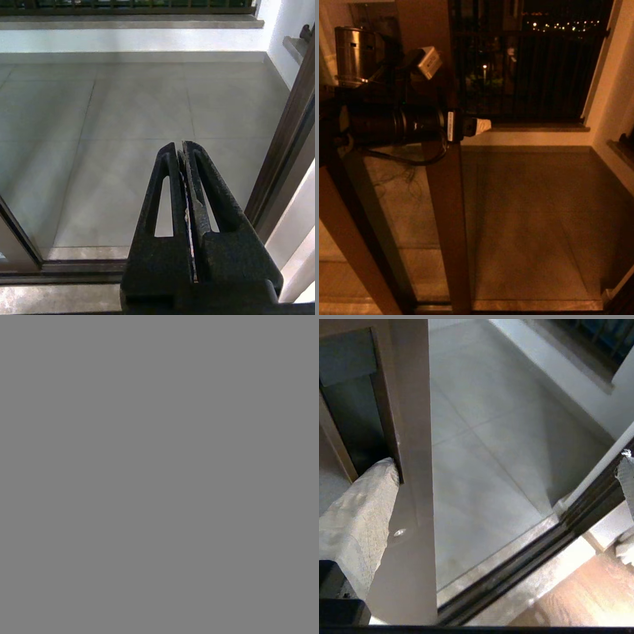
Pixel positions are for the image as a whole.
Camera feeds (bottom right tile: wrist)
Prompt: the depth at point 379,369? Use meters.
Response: 0.106

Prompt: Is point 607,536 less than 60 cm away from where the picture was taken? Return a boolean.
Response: false

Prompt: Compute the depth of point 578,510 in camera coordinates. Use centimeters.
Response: 109.9

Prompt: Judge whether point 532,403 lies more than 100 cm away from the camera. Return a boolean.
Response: true

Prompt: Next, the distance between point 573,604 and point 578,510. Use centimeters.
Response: 35.1

